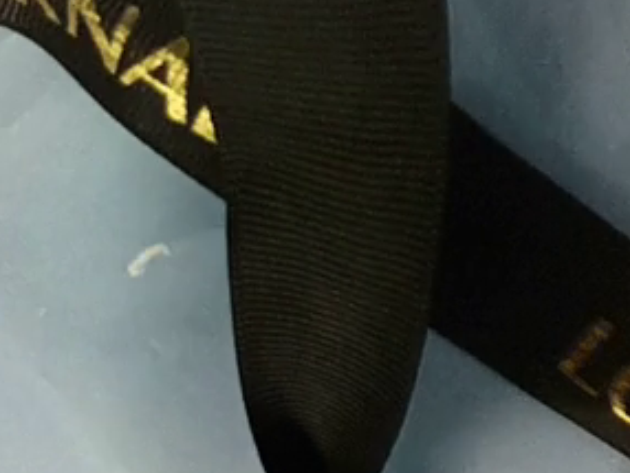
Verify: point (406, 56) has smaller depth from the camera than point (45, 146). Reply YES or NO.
YES
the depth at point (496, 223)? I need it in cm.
8.7 cm.
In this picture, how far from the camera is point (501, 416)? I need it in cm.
Close to 9.7 cm.
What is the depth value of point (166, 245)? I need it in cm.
Approximately 10.1 cm.
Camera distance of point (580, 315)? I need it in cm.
8.8 cm.
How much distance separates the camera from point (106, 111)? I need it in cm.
Close to 9.2 cm.
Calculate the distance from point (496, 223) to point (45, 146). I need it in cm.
My estimate is 6.0 cm.
